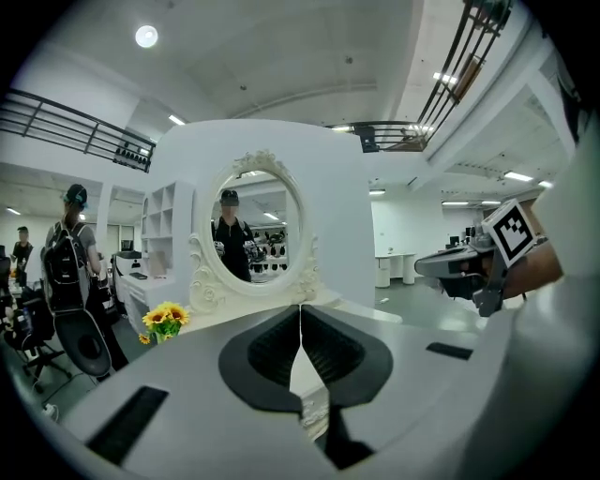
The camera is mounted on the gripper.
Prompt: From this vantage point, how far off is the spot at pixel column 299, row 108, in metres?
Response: 3.740 m

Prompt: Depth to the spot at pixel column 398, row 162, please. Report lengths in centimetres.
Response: 241.9 cm

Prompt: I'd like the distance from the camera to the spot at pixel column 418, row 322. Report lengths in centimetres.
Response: 146.8 cm

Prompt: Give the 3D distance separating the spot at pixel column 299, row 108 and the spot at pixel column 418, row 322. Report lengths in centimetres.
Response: 622.9 cm

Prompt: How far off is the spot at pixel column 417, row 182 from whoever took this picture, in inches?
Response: 116.1 in

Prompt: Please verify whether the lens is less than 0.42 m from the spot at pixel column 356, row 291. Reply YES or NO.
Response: NO

